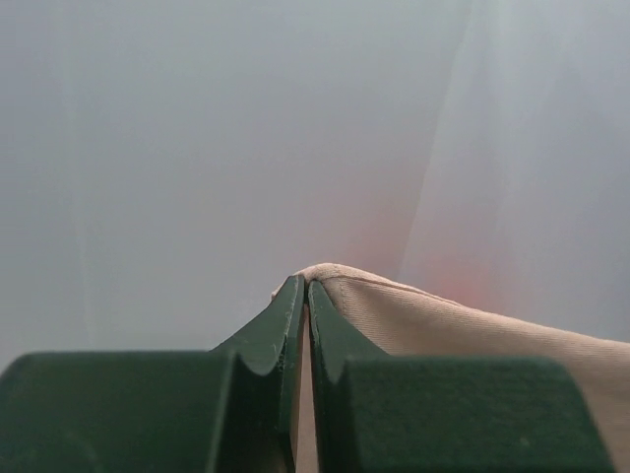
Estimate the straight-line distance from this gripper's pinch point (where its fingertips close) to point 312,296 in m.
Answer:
0.029

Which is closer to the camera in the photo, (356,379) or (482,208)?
(356,379)

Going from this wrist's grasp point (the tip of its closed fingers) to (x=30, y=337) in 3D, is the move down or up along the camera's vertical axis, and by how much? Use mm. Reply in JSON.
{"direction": "down", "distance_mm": 158}

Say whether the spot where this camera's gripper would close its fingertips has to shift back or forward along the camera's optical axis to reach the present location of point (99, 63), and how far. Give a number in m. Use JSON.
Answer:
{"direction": "forward", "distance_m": 0.433}

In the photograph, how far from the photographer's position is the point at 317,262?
0.982 m

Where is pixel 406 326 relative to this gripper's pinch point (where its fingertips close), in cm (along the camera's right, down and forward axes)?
(4.5, 2.0, 2.1)

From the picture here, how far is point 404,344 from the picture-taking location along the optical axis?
175mm

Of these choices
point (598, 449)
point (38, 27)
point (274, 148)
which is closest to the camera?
point (598, 449)

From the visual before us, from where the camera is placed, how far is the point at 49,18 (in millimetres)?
532

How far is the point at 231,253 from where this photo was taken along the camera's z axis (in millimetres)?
841

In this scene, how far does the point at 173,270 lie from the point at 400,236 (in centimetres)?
63.0

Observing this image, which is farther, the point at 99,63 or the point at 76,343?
the point at 76,343

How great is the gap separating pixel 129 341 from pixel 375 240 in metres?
0.650

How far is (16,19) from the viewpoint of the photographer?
0.516m

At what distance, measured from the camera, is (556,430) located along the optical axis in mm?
29

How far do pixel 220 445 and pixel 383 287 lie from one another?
142mm

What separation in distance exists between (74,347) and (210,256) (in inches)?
12.26

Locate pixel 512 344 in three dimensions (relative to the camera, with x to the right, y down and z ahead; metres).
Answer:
(0.087, 0.044, 0.161)

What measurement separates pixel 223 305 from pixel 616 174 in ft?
2.703

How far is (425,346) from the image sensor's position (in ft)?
0.562

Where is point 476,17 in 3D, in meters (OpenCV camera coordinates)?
(0.389, -0.510, 0.874)

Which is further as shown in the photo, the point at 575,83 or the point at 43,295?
the point at 575,83

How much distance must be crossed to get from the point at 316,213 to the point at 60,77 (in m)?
0.552

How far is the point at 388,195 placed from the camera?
1013 millimetres

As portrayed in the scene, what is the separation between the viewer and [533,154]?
807mm

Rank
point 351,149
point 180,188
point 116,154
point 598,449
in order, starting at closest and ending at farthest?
1. point 598,449
2. point 116,154
3. point 180,188
4. point 351,149

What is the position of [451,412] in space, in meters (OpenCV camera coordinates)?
(0.011, 0.013, 0.030)
